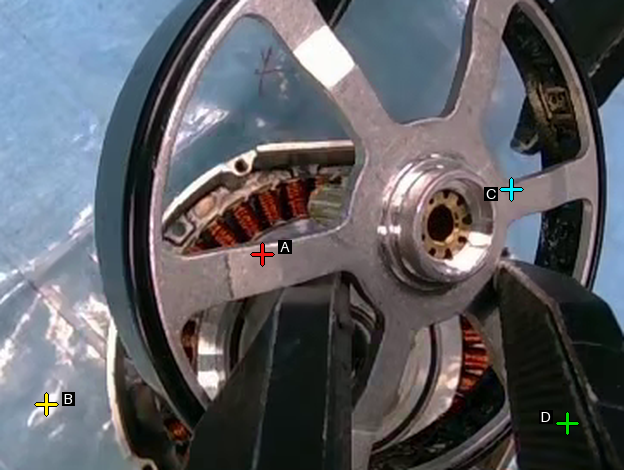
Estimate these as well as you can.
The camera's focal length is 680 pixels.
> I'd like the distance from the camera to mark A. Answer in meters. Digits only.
0.087
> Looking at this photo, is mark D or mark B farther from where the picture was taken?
mark B
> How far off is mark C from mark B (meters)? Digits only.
0.115
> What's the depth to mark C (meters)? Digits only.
0.098
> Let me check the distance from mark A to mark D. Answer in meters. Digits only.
0.041
